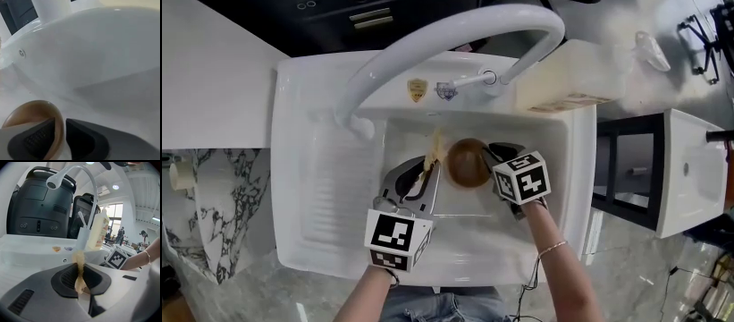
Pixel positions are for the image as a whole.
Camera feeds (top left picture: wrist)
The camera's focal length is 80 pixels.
Q: As seen in the photo, which lies farther from the camera: point (13, 24) or point (12, 53)?
A: Point (13, 24).
Q: In this picture, how far from the camera is point (41, 41)? Round it.
A: About 4 in.
Q: Looking at this photo, what's the depth of point (48, 14)? Round it.
A: About 3 in.
Q: Give the depth of point (62, 19) relative to the camera. Round it.
A: About 3 in.
Q: From the camera, how far is point (57, 46)? Round it.
A: About 4 in.
